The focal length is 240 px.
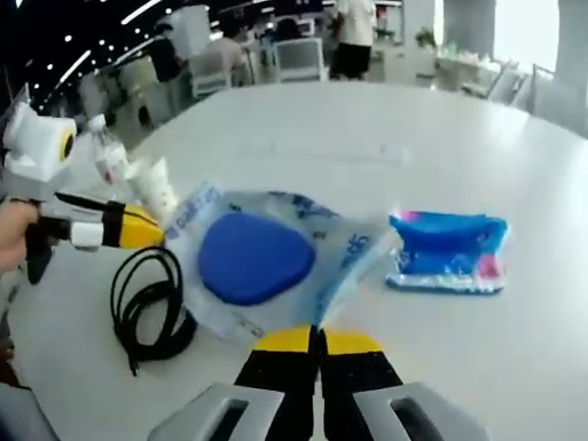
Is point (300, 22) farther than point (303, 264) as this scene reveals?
Yes

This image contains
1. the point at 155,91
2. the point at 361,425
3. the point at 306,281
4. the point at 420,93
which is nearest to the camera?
the point at 361,425

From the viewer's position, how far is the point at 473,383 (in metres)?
0.121

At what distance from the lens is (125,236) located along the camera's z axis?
185 mm

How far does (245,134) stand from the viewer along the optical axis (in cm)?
50.3

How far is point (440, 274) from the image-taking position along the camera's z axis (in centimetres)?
19.6

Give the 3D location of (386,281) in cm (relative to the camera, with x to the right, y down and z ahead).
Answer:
(8.4, 5.6, 20.7)

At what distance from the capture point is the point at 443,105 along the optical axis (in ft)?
1.808

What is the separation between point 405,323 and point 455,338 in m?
0.049

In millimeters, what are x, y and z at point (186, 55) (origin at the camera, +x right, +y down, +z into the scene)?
(-1556, -2269, 2565)

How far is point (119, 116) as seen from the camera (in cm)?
342.7

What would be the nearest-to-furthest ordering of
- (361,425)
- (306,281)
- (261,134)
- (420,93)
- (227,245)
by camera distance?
(361,425), (306,281), (227,245), (261,134), (420,93)

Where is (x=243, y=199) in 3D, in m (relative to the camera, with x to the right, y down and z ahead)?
(-0.049, -0.020, 0.231)

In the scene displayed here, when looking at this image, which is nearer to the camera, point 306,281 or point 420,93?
point 306,281

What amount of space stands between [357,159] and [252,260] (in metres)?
0.261

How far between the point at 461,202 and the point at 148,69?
4572 millimetres

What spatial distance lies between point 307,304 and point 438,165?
1.059ft

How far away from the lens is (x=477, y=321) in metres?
0.158

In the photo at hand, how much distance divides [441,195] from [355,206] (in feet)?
0.408

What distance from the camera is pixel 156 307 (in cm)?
22.0

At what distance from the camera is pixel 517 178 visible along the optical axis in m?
0.289

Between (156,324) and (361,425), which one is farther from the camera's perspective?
(156,324)

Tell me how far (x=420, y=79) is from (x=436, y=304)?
10.069 feet
